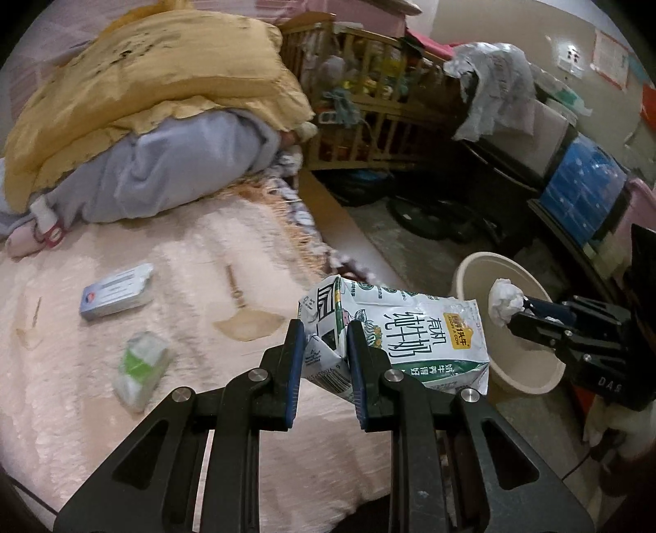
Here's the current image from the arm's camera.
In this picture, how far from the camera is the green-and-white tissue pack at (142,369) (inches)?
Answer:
7.2 inches.
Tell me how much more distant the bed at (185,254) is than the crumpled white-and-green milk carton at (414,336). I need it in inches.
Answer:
6.5 inches.
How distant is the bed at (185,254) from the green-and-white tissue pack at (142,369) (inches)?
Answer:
6.4 inches.
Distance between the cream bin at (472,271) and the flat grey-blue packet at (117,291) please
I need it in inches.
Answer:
20.9 inches.
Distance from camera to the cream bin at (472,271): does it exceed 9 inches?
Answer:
Yes.
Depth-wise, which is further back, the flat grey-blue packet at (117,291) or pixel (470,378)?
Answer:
The flat grey-blue packet at (117,291).
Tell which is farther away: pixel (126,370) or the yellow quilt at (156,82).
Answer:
The yellow quilt at (156,82).
